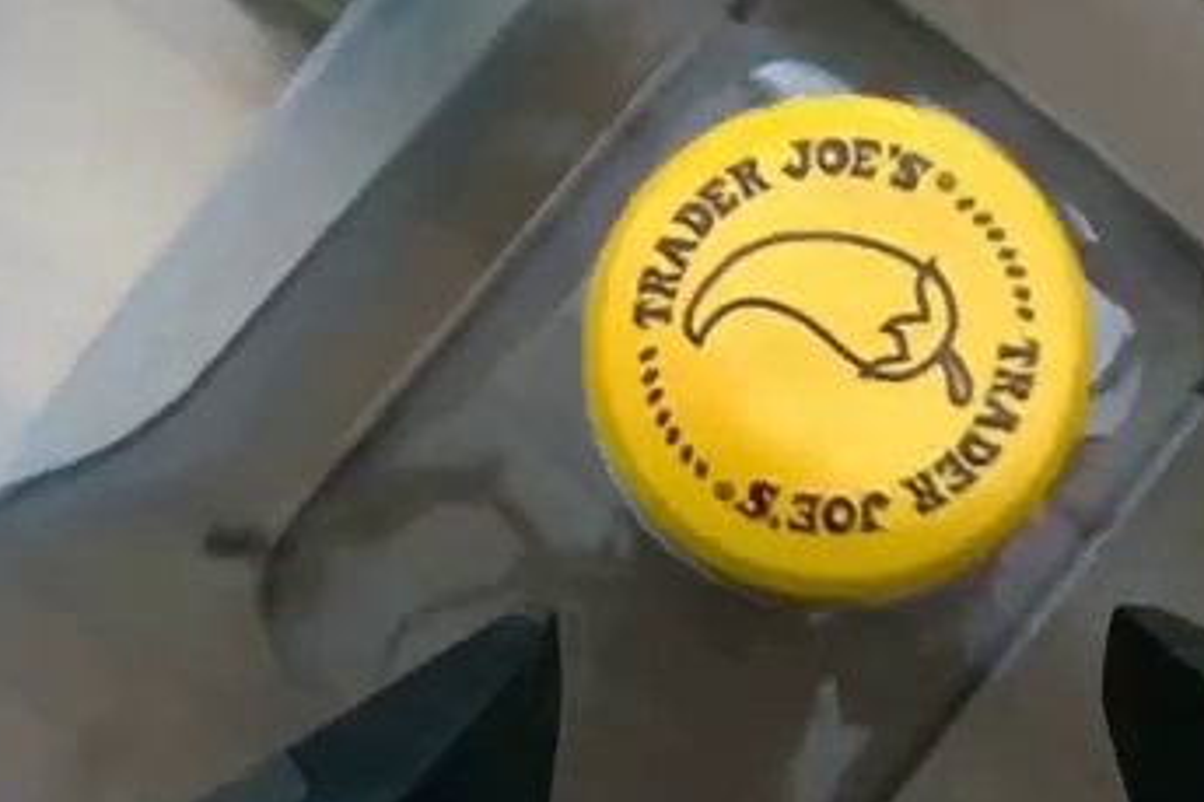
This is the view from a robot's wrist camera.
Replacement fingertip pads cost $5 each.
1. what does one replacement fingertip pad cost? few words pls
$5 each
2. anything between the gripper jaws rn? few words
nothing, jaws are open
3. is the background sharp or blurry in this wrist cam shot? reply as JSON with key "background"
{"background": "blurry"}
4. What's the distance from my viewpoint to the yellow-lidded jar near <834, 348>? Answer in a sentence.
The yellow-lidded jar near <834, 348> appears at a camera distance of 10.9 centimetres.
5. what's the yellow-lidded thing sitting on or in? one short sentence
It's in or on what looks like a clear or greyish tray with raised edges.
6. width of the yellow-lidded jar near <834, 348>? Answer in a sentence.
The yellow-lidded jar near <834, 348> is roughly 4.9 centimetres across.
